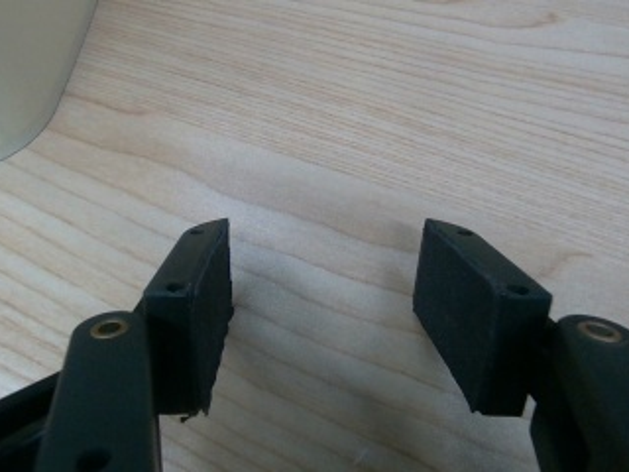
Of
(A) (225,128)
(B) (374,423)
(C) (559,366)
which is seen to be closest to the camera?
(C) (559,366)

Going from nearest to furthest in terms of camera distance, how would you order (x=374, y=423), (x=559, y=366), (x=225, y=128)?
(x=559, y=366)
(x=374, y=423)
(x=225, y=128)

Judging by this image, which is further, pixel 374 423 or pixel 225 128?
pixel 225 128

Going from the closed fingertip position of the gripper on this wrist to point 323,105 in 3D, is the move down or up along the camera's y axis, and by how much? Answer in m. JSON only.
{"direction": "up", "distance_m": 0.050}

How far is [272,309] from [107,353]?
56 mm

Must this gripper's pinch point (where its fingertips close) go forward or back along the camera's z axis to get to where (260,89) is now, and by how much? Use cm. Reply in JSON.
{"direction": "forward", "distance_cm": 3.2}

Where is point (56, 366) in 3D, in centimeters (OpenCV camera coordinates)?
(-6.5, 3.3, 10.2)

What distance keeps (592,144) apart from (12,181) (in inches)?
7.10

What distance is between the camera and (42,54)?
12.9 centimetres

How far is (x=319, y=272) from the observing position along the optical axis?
11.6cm

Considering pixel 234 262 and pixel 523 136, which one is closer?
pixel 234 262

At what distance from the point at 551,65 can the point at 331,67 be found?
0.249 ft

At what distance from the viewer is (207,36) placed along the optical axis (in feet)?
0.51

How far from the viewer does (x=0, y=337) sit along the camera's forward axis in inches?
4.11

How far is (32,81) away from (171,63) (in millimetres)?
46

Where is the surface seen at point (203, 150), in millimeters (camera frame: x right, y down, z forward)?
(-35, -27, 132)

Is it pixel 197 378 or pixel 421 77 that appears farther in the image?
pixel 421 77

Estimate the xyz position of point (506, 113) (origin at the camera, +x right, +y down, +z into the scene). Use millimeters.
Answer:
(62, -40, 143)

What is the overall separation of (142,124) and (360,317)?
0.09 metres

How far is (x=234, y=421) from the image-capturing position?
98 millimetres

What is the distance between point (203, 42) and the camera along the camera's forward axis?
0.505 ft

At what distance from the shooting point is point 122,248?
11.7 cm

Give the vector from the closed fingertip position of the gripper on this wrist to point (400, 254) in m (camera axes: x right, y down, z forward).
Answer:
(0.023, -0.001, 0.006)

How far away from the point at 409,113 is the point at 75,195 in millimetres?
108

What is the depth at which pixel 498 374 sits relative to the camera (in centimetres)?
7.2

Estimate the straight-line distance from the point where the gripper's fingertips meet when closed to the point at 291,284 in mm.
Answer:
9

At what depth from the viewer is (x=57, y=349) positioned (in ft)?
0.34
